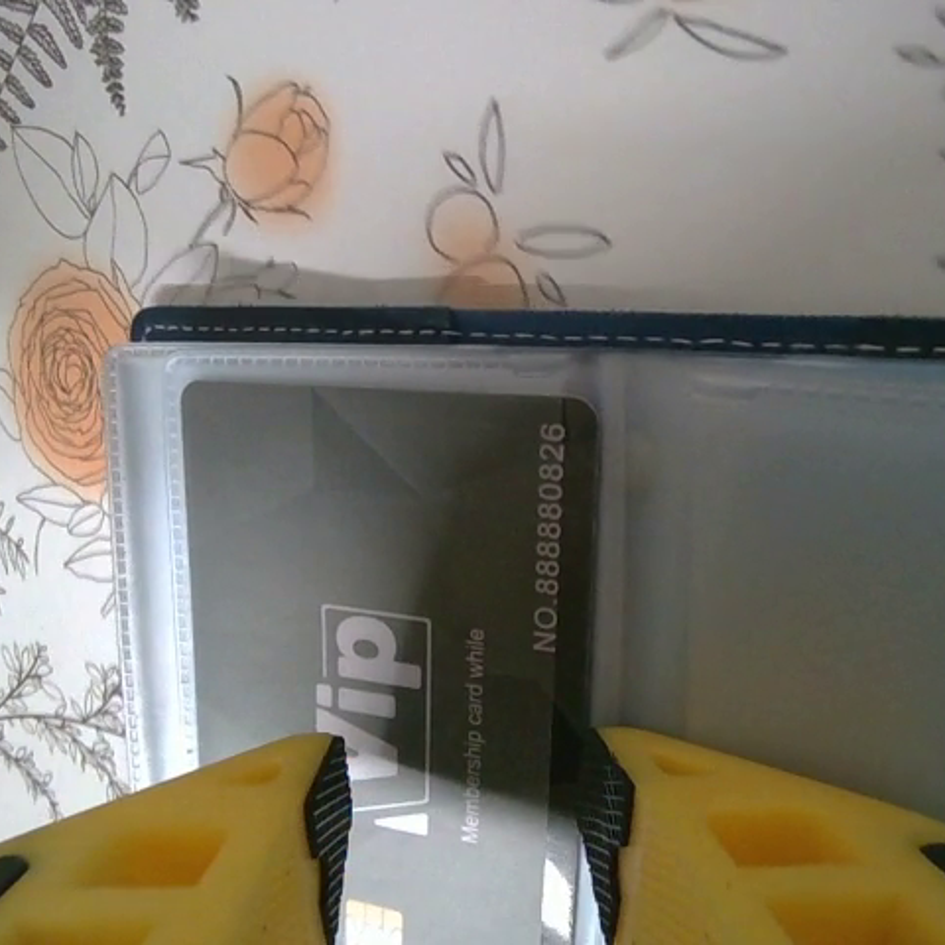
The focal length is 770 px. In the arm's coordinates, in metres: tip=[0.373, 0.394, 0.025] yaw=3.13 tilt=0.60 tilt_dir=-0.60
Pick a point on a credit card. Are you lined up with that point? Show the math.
Credit card: at (390, 542)
Where the gripper would land, going straight down: (470, 764)
Error right in the picture ≈ -0.008 m
Error up in the picture ≈ 0.028 m
Picture right, in the arm's axes = (cos(yaw), sin(yaw)) = (cos(3.13), sin(3.13)) = (-1.000, 0.012)
Picture up, in the arm's axes = (-sin(yaw), cos(yaw)) = (-0.012, -1.000)
Move = error right × picture right + error up × picture up = -0.008 × (-1.000, 0.012) + 0.028 × (-0.012, -1.000) = (0.008, -0.028) m
Target = tip + move = (0.373, 0.394) + (0.008, -0.028) = (0.381, 0.366) m
Distance to move = √(0.008² + (-0.028)²) = 0.029 m
Lined up (within 0.02 m)? 0.029 ≥ 0.02, so no
